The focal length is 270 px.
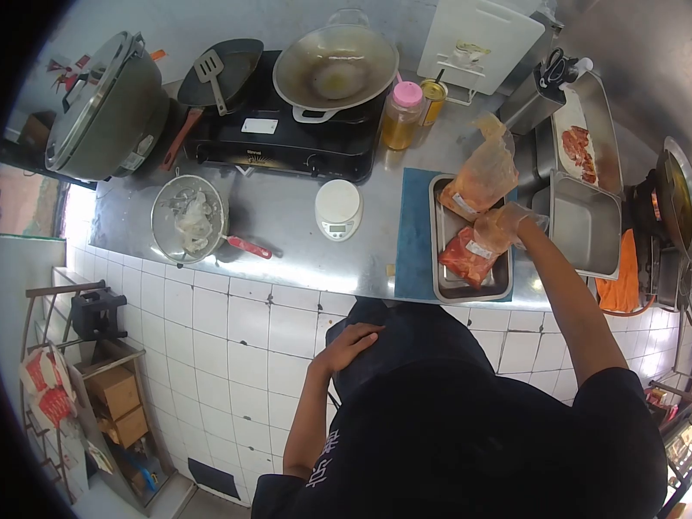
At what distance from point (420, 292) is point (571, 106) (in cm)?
89.8

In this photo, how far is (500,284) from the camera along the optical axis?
59.1 centimetres

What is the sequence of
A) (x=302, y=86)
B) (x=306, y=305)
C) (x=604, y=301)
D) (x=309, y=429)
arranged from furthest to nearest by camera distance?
1. (x=306, y=305)
2. (x=604, y=301)
3. (x=302, y=86)
4. (x=309, y=429)

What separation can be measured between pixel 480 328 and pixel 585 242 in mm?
959

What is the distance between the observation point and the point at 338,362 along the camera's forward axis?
0.496 metres

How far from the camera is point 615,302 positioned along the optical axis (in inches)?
22.60

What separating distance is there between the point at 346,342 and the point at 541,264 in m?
0.410

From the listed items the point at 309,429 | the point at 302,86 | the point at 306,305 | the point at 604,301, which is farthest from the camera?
the point at 306,305

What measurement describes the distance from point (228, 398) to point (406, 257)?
1735 mm

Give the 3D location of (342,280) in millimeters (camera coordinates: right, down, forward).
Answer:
(-9, 54, 674)

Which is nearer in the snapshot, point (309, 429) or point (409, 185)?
point (309, 429)

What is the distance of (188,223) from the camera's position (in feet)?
1.859

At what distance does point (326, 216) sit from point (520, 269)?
570 mm

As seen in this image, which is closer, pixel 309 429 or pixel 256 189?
pixel 309 429

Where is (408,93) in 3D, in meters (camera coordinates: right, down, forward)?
(0.110, -0.328, 0.438)

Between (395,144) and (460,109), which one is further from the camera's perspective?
(460,109)

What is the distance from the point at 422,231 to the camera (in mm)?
655

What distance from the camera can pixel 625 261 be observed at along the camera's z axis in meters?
0.572

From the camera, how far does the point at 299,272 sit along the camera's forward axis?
0.685m

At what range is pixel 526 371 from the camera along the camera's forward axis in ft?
4.470

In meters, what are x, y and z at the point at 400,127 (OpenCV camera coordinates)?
(0.116, -0.305, 0.551)

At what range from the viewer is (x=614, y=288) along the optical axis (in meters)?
0.572

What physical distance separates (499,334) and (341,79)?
158.1 centimetres
